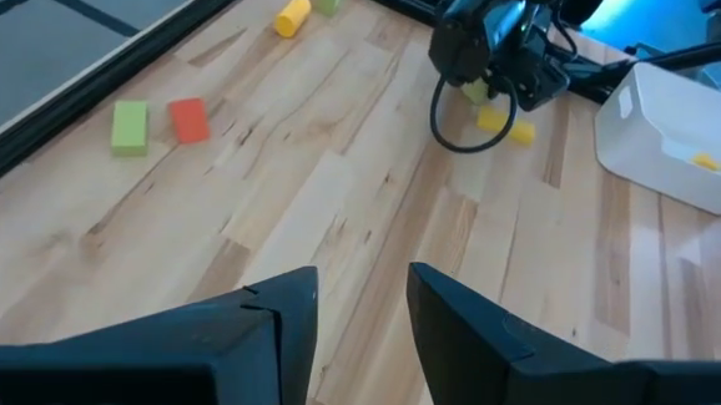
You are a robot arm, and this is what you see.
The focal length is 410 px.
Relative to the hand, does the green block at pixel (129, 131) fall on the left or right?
Hmm, left.
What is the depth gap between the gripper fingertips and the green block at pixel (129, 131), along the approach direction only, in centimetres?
The green block at pixel (129, 131) is 29.2 cm ahead.
